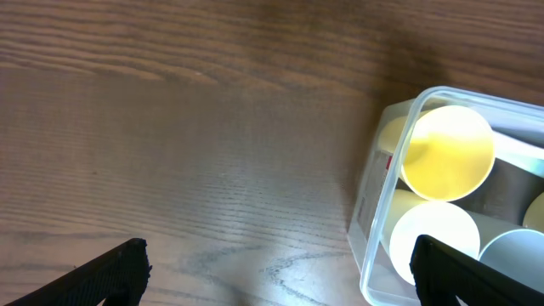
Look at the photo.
How much distance separates the camera from point (177,120) (cm)? Format: JSON
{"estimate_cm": 30.8}
So how far is point (177,120) from point (107,112) (cm)? Format: JSON
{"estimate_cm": 7.9}
what is distance of point (99,289) to the camera
Answer in cm. Format: JSON
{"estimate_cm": 7.0}
Find the distance between point (107,112) and the camera. Answer in cm. Format: JSON
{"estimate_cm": 30.7}
